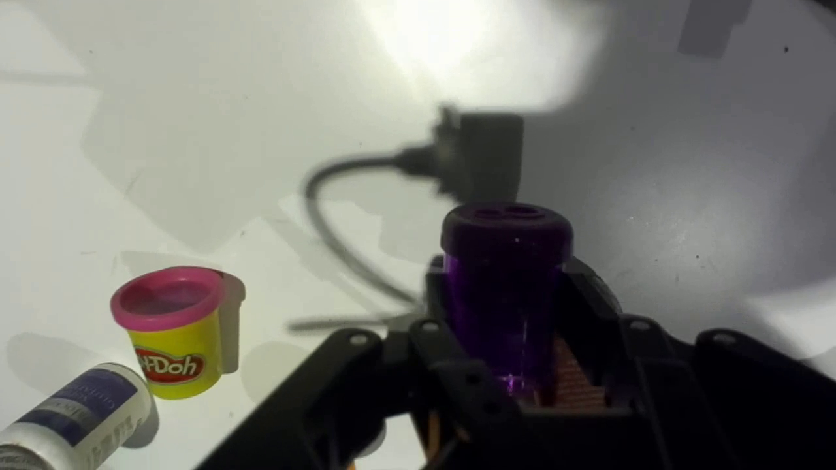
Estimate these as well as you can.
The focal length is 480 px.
Prompt: I need the length of the pink-lidded tub. Use millimetres.
Response: 67

Prompt: Is the pink-lidded tub or is the purple container the farther one from the camera?
Response: pink-lidded tub

Prompt: Determine the distance from the pink-lidded tub at column 172, row 336 to the purple container at column 506, row 239. Use millimetres.
Response: 171

